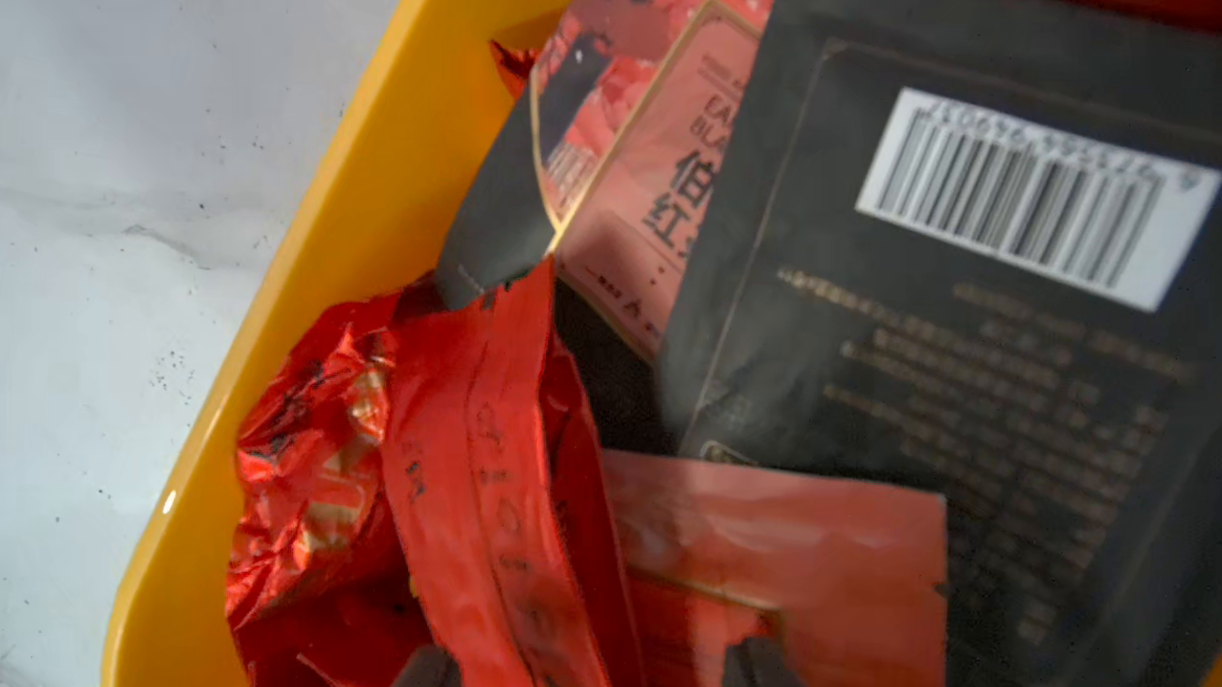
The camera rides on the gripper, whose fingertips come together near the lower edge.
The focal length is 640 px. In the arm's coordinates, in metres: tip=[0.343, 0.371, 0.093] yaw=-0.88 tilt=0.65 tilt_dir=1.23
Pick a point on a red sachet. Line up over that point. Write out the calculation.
Red sachet: pixel (507, 507)
Going straight down, the gripper lands at: (592, 678)
Error right in the picture ≈ -0.012 m
Error up in the picture ≈ 0.023 m
Picture right, in the arm's axes = (cos(yaw), sin(yaw)) = (cos(-0.88), sin(-0.88)) = (0.637, -0.771)
Picture up, in the arm's axes = (-sin(yaw), cos(yaw)) = (0.771, 0.637)
Move = error right · picture right + error up · picture up = -0.012 · (0.637, -0.771) + 0.023 · (0.771, 0.637) = (0.010, 0.024) m
Target = tip + move = (0.343, 0.371) + (0.010, 0.024) = (0.353, 0.395) m
Length of the move = √(0.010² + 0.024²) = 0.026 m
Lined up to begin with (within 0.02 m)? 0.026 ≥ 0.02, so no
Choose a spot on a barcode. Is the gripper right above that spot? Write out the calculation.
Barcode: pixel (1038, 212)
Going straight down, the gripper lands at: (592, 678)
Error right in the picture ≈ 0.059 m
Error up in the picture ≈ 0.060 m
Picture right, in the arm's axes = (cos(yaw), sin(yaw)) = (cos(-0.88), sin(-0.88)) = (0.637, -0.771)
Picture up, in the arm's axes = (-sin(yaw), cos(yaw)) = (0.771, 0.637)
Move = error right · picture right + error up · picture up = 0.059 · (0.637, -0.771) + 0.060 · (0.771, 0.637) = (0.084, -0.007) m
Target = tip + move = (0.343, 0.371) + (0.084, -0.007) = (0.427, 0.364) m
Length of the move = √(0.084² + (-0.007)²) = 0.084 m
Lined up (within 0.02 m)? 0.084 ≥ 0.02, so no
